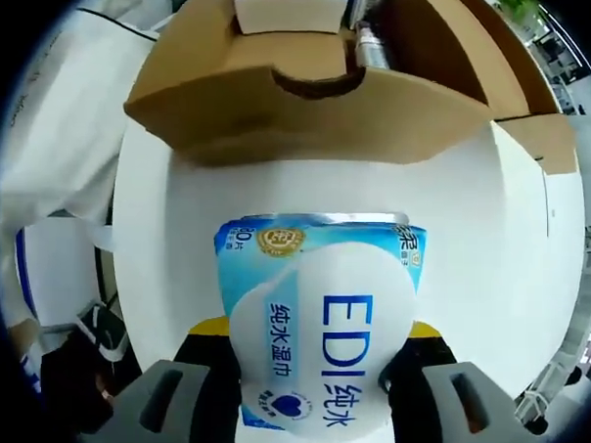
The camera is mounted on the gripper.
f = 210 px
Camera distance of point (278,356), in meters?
0.061m.
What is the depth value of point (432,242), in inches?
5.4in.
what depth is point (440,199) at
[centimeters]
13.8cm.
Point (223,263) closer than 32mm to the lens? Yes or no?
No.
